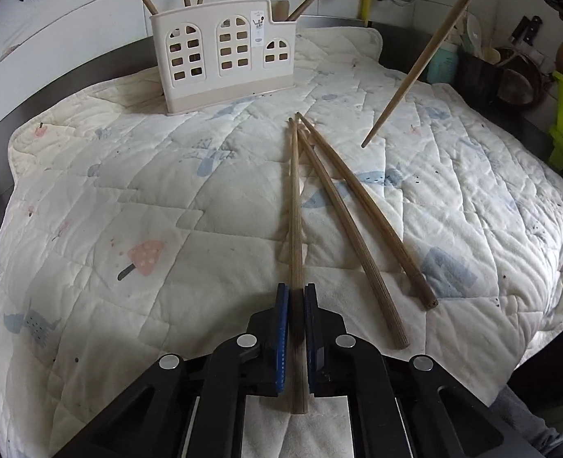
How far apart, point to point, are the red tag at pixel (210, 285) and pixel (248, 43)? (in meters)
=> I can't tell, because I don't see any red tag.
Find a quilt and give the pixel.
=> (131, 208)
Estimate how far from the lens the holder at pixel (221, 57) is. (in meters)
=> Approximately 0.256 m.
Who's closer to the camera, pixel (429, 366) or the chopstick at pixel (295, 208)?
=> Pixel (429, 366) is closer.
